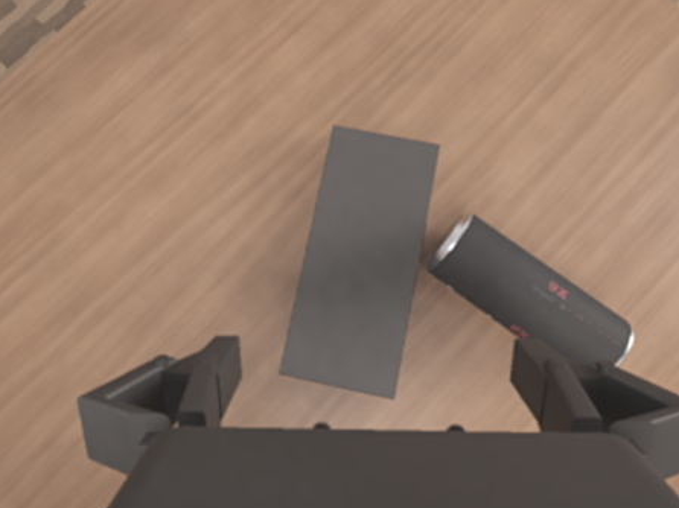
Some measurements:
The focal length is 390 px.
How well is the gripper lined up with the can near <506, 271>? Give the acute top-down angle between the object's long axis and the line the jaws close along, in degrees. 36 degrees
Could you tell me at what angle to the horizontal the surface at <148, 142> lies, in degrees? 0 degrees
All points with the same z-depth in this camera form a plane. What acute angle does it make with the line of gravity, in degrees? 84 degrees
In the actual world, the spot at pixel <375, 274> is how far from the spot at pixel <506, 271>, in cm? 8.7 centimetres
